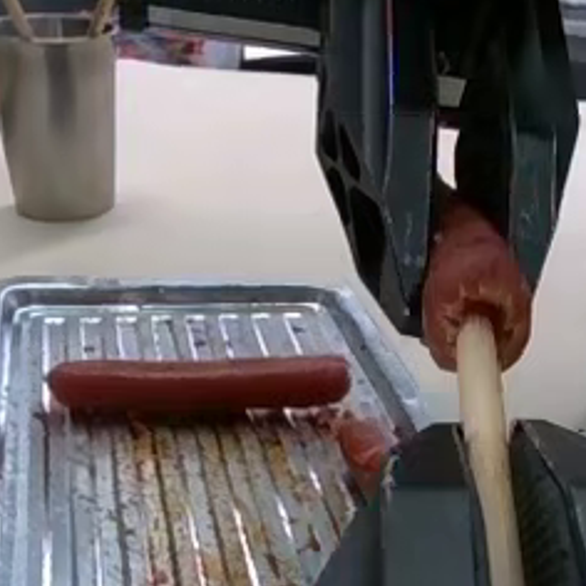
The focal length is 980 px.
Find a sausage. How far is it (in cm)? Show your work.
Pixel: (112, 386)
Edges: (51, 390), (348, 384)
Size in pixels = √((348 - 51)² + (390 - 384)²) = 297 px
True size ≈ 9.3 cm
Distance from the camera = focal length · true size / size in pixels = 980 · 9.3 / 297 = 30.7 cm
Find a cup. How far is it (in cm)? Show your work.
Pixel: (53, 83)
Edges: (45, 16), (45, 219)
Size in pixels = 219 - 16 = 203 px
True size ≈ 10.2 cm
Distance from the camera = focal length · true size / size in pixels = 980 · 10.2 / 203 = 49.2 cm
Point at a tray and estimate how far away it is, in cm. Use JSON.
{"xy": [130, 564], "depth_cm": 24.8}
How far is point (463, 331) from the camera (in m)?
0.126
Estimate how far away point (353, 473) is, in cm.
27.7
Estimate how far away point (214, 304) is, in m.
0.393
